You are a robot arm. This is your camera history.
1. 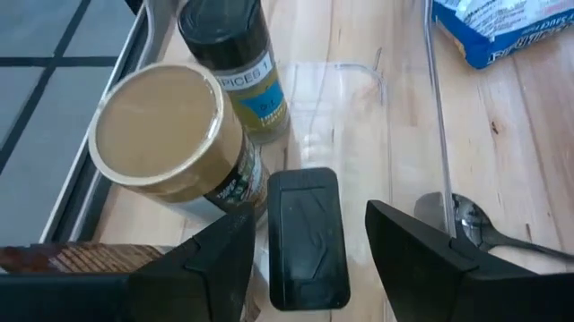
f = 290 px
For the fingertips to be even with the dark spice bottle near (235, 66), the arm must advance 6.7 cm.
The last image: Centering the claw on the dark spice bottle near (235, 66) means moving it 3.9 cm left and 5.1 cm up.
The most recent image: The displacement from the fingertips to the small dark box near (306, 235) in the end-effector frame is 0.3 cm left, 1.1 cm down and 0.3 cm forward.
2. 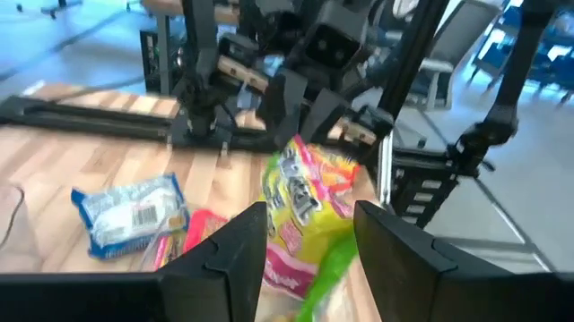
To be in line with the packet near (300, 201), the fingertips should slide 0.5 cm left.
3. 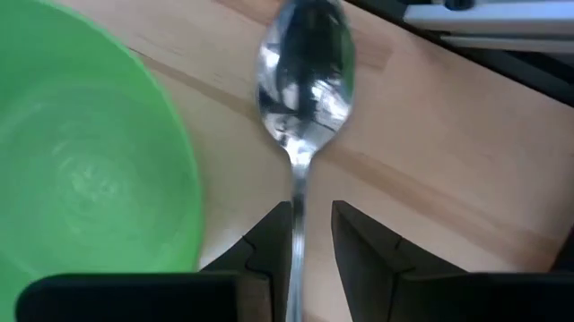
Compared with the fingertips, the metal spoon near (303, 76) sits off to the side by 0.4 cm left.
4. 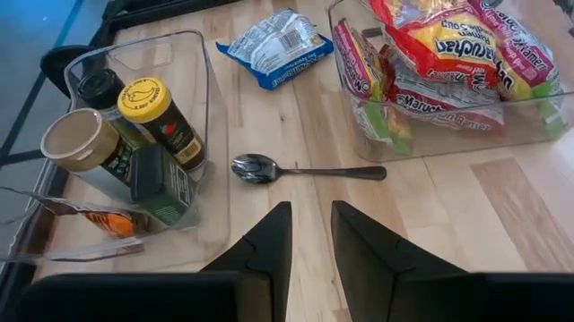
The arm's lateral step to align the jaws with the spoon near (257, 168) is 4.7 cm left.
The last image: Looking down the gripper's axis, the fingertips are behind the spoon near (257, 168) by 20.8 cm.
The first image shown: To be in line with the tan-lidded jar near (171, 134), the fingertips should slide 5.5 cm left.
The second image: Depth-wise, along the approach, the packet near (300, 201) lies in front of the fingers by 2.6 cm.
